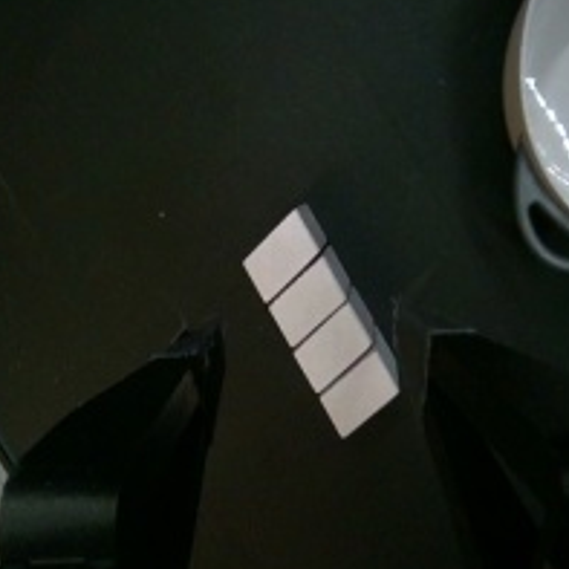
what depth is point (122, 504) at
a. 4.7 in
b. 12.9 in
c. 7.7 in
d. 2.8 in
d

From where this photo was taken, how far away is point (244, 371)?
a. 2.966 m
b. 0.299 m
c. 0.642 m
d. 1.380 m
b

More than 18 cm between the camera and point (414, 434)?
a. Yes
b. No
a

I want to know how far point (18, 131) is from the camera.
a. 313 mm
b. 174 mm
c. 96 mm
a

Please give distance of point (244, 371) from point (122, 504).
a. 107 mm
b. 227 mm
b

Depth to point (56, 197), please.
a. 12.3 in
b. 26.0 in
a

